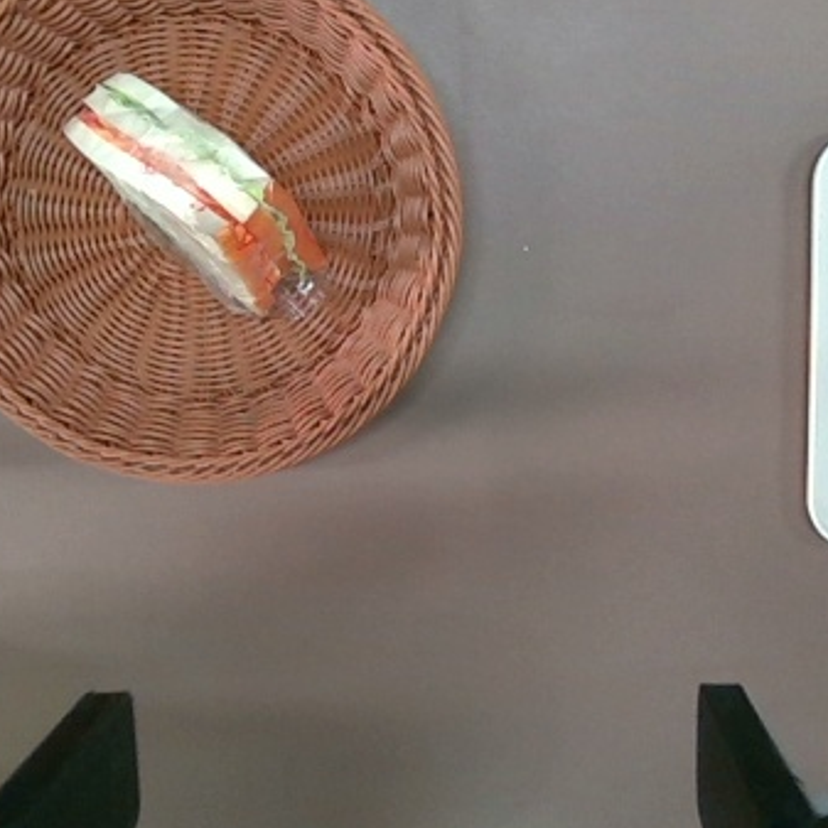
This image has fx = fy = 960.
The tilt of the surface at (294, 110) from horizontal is 1°.
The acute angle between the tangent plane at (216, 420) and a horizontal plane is 55°.
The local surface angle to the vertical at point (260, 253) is 14°.
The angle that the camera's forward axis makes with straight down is 13°.
